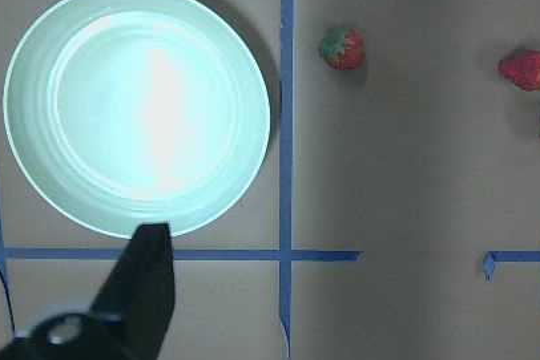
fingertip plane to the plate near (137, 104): 0.313 m
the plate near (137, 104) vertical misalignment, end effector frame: 0.039 m down
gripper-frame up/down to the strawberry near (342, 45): 0.010 m up
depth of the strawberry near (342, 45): 0.442 m
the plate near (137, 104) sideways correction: 0.152 m to the left
